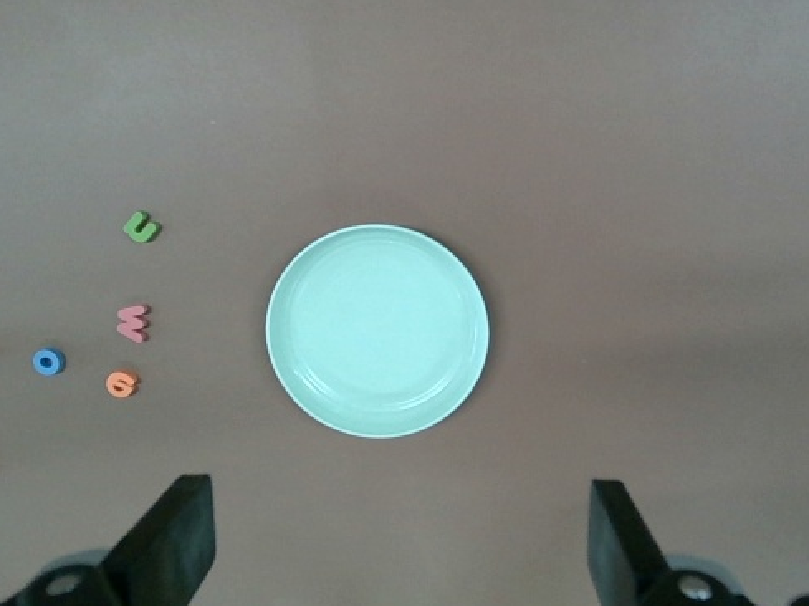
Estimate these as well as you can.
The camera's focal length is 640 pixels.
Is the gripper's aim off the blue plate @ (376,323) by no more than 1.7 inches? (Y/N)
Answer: N
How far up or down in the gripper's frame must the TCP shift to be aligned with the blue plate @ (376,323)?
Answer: The gripper's vertical error to the blue plate @ (376,323), expressed in its own frame, is 0.048 metres down.
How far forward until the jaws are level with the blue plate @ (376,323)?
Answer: Along where the gripper points, the separation between its tips and the blue plate @ (376,323) is 0.426 metres.
